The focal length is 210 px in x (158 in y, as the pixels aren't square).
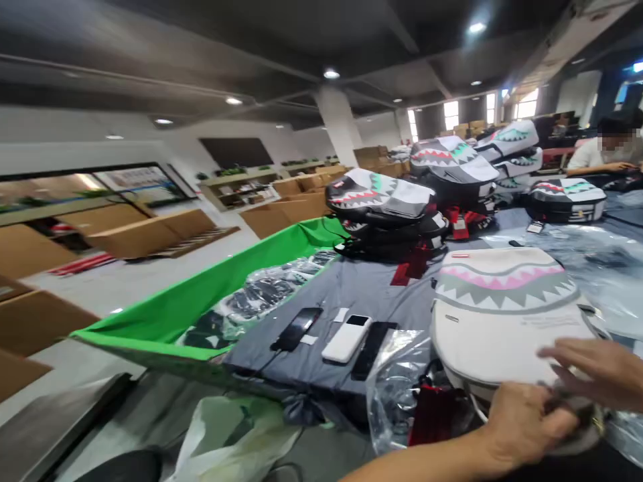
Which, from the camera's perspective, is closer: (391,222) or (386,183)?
(391,222)

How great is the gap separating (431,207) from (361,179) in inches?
15.15

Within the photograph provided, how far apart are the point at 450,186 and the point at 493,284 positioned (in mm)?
683

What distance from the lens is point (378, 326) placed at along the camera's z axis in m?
0.559

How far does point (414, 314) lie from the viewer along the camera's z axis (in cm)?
56.8

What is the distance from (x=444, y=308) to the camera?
42.2cm

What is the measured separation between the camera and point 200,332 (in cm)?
202.1

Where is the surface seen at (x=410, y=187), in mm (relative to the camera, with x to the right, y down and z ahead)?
(388, -328, 900)

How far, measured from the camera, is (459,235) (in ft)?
2.742

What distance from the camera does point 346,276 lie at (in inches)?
34.68

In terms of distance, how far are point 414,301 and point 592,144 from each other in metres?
1.975

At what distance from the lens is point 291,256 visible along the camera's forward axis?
293.3cm

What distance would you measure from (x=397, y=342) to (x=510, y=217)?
3.461 feet

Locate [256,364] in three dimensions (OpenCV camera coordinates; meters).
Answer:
(-0.153, 0.427, 0.656)

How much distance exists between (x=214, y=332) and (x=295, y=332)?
1450 millimetres

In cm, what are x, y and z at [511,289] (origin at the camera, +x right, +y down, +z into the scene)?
(42.9, 15.8, 37.4)

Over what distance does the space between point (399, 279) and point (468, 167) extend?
29.49 inches

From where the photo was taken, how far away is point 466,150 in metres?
0.864

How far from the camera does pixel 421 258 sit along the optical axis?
73.6cm
